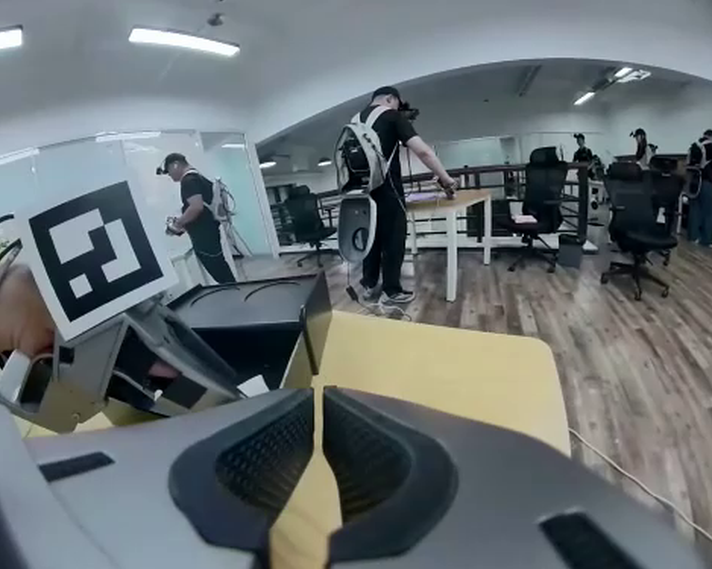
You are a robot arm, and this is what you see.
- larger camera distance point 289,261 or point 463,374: point 289,261
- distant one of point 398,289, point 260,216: point 260,216
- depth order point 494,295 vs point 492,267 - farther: point 492,267
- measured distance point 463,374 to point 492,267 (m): 2.38
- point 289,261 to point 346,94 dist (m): 2.68
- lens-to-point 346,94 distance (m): 2.56
